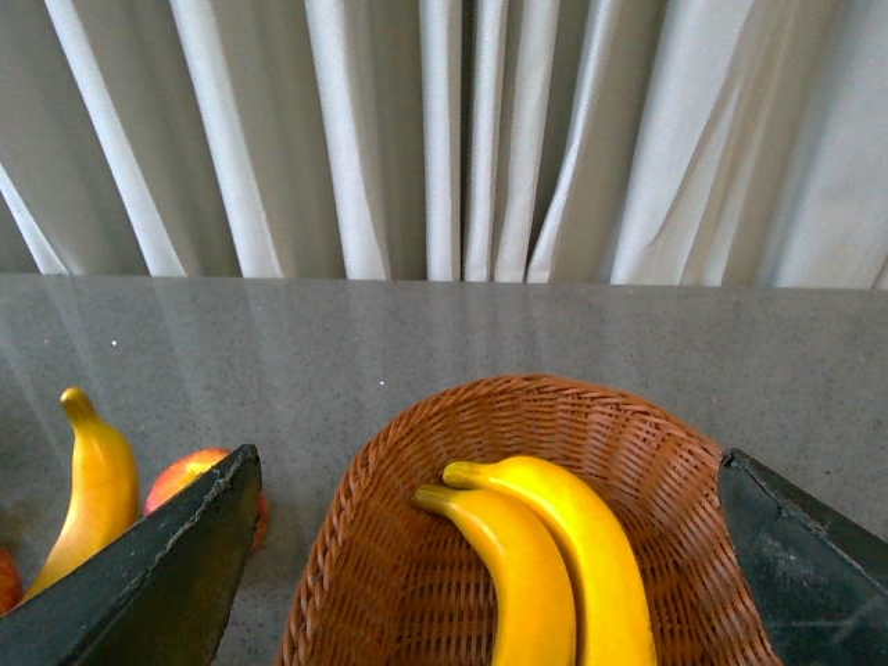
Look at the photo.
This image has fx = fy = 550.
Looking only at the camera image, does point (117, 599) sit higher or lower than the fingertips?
lower
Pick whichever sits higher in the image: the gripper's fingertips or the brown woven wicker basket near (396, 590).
the gripper's fingertips
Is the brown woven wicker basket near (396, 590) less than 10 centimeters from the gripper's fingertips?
no
